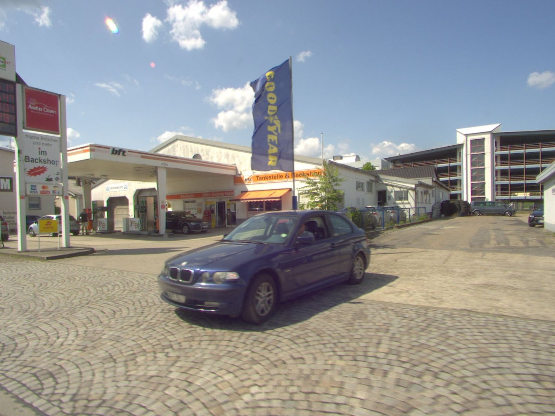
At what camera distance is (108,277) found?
738cm

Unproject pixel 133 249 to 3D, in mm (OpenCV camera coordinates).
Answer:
(-5964, 1627, 13920)

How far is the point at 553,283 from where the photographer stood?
6.66m

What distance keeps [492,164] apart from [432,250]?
66.2 m

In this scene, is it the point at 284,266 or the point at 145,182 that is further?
the point at 145,182

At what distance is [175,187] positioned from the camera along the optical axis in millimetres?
31675

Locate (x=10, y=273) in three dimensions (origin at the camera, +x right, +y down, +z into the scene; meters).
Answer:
(-6.70, 1.57, 8.37)

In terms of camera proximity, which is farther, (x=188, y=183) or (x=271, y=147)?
(x=188, y=183)

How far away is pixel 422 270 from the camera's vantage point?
8.07 m

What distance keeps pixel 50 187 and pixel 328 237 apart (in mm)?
12383

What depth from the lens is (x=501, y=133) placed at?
6594 cm

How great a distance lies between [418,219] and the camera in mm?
28176

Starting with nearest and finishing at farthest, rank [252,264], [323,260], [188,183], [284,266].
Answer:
[252,264]
[284,266]
[323,260]
[188,183]

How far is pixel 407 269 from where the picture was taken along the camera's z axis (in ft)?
26.8

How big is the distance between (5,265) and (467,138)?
75.7 m

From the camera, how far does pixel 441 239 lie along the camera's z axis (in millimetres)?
14268

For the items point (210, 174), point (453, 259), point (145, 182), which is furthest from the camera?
point (145, 182)

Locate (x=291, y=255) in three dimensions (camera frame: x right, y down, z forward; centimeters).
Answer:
(20, 64, 482)

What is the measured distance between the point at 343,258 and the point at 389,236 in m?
11.1

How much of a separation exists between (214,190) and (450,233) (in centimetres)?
1859

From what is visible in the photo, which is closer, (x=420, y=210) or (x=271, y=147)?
(x=271, y=147)

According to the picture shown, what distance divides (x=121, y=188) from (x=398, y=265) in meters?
33.7

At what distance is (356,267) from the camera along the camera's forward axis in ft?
21.0
